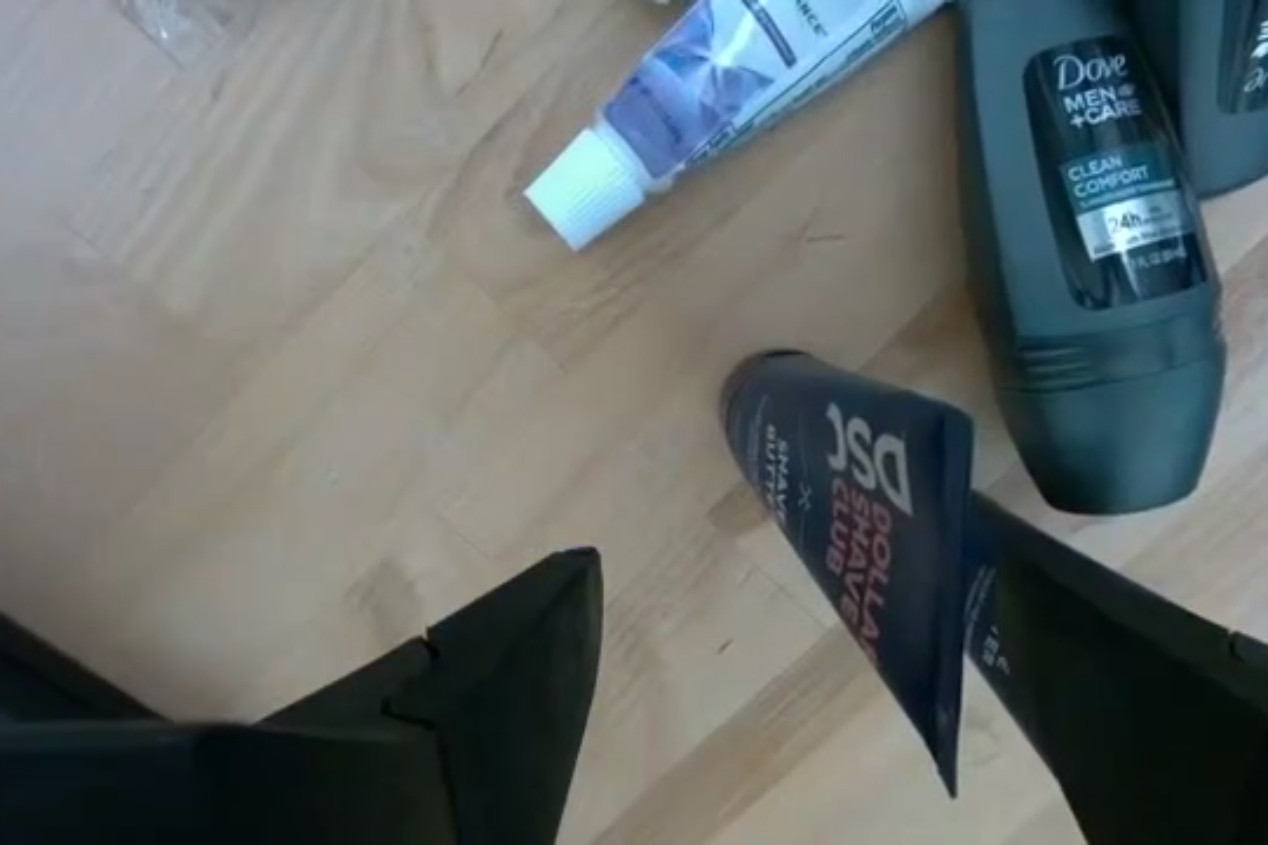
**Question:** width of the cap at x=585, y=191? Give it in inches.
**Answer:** That'd be about 0.7 in.

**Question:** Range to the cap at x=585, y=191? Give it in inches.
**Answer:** 5.6 in from the camera.

